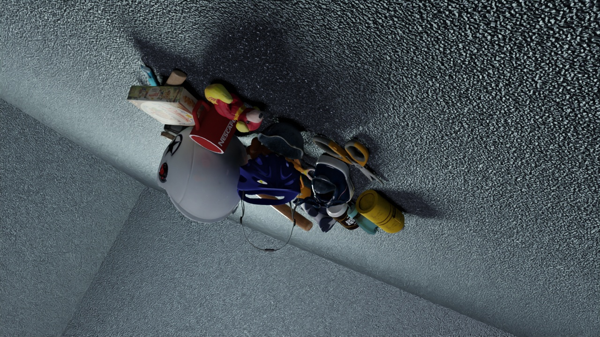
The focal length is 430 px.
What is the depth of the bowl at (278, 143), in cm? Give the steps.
Edges: (258, 135), (303, 155)
Actual span ≈ 10.8 cm
Apparent span = √((303 − 258)² + (155 − 135)²) = 49 px
Distance from the camera = focal length × actual span / apparent span = 430 × 10.8 / 49 = 94.8 cm
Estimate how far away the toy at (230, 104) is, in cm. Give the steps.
Edges: (204, 89), (259, 127)
Actual span ≈ 13.9 cm
Apparent span = √((259 − 204)² + (127 − 89)²) = 67 px
Distance from the camera = focal length × actual span / apparent span = 430 × 13.9 / 67 = 89.2 cm
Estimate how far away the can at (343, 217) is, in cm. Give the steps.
Edges: (339, 204), (351, 230)
Actual span ≈ 8.6 cm
Apparent span = √((351 − 339)² + (230 − 204)²) = 29 px
Distance from the camera = focal length × actual span / apparent span = 430 × 8.6 / 29 = 127.5 cm
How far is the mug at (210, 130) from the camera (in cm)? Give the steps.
Edges: (192, 111), (232, 136)
Actual span ≈ 11.0 cm
Apparent span = √((232 − 192)² + (136 − 111)²) = 47 px
Distance from the camera = focal length × actual span / apparent span = 430 × 11.0 / 47 = 100.6 cm
